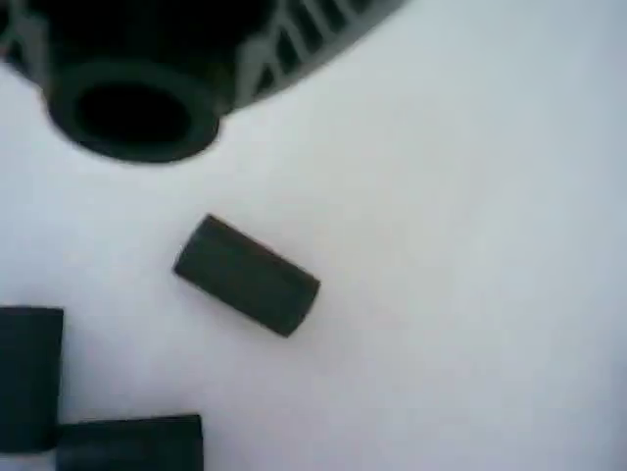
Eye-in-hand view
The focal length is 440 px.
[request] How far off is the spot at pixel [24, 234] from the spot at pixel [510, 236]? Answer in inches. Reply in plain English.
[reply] Taking depth into account, the spot at pixel [510, 236] and the spot at pixel [24, 234] are 11.9 inches apart.
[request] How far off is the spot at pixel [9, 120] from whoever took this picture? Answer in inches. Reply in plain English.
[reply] The camera depth at the spot at pixel [9, 120] is 11.0 inches.
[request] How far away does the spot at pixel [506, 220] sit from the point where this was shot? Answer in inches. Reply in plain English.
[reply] The range from the camera to the spot at pixel [506, 220] is 10.6 inches.
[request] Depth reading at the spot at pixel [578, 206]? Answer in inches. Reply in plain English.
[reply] Relative to the camera, the spot at pixel [578, 206] sits at a depth of 10.5 inches.
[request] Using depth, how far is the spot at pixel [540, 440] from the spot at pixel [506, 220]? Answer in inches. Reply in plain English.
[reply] Measured in 3D, the distance from the spot at pixel [540, 440] to the spot at pixel [506, 220] is 5.2 inches.
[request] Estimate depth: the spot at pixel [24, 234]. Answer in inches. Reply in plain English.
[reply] The depth of the spot at pixel [24, 234] is 11.0 inches.
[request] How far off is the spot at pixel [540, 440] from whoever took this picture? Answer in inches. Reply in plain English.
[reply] The depth of the spot at pixel [540, 440] is 10.4 inches.
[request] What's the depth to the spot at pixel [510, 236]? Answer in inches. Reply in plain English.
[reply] From the lens, the spot at pixel [510, 236] is about 10.6 inches away.
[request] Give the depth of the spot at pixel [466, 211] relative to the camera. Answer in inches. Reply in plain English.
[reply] The camera is separated from the spot at pixel [466, 211] by 10.6 inches.
